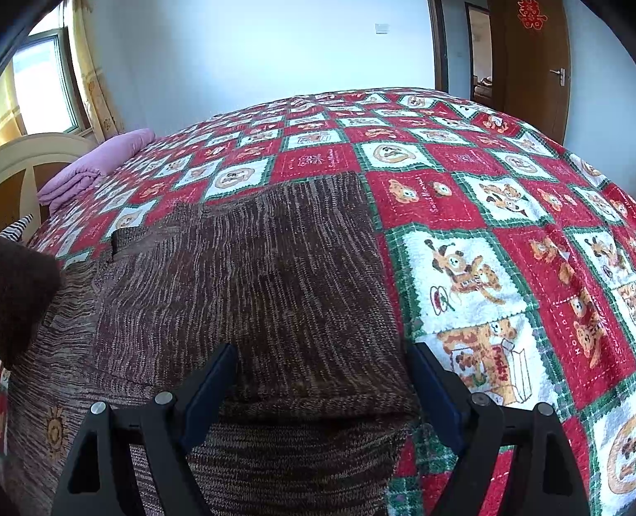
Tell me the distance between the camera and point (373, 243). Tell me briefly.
15.5 cm from the camera.

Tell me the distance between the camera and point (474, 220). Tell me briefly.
17.6 cm from the camera.

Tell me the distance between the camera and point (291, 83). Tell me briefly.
137.1 cm from the camera.

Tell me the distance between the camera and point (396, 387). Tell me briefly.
8.5 cm from the camera.

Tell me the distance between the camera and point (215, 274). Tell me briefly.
15.8 cm from the camera.

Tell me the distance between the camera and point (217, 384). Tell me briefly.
8.1 cm from the camera.

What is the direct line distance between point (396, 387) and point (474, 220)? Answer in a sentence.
I get 15.5 cm.

